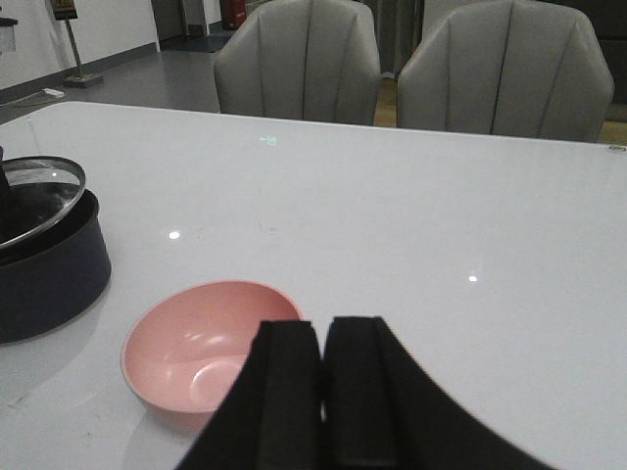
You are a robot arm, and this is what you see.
Checking the spot at pixel (513, 96) against the spot at pixel (261, 119), the farther from the camera turns out to be the spot at pixel (513, 96).
When the spot at pixel (51, 269) and the spot at pixel (520, 116) are compared by camera distance, the farther is the spot at pixel (520, 116).
Of the spot at pixel (112, 313) and the spot at pixel (555, 228), the shallower in depth is the spot at pixel (112, 313).
From the viewpoint of this photo, the spot at pixel (102, 259) is 49.1 cm away.
distance from the spot at pixel (102, 259) to the spot at pixel (555, 228) is roughly 51.6 cm
